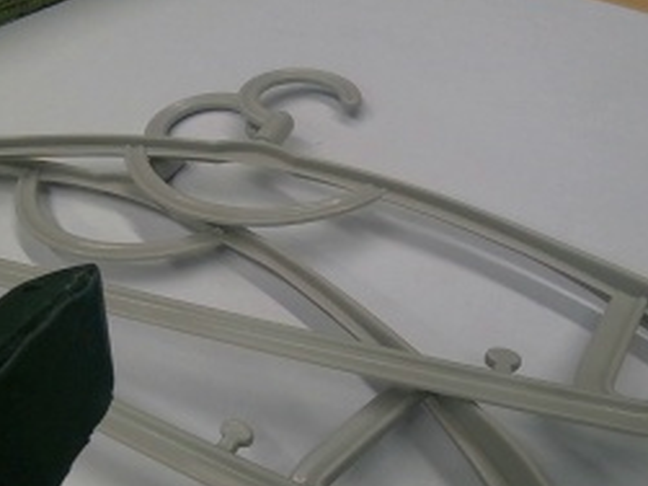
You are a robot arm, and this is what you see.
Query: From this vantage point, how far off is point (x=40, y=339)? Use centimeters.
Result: ~6.9 cm
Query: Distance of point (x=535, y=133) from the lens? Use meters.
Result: ~0.278 m
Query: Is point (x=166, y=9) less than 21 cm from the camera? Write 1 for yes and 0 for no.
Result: 0
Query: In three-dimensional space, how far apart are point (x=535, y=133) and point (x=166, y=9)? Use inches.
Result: ~11.2 in
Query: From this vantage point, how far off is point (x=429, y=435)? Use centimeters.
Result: ~17.4 cm
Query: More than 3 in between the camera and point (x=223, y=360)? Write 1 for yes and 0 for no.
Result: 1
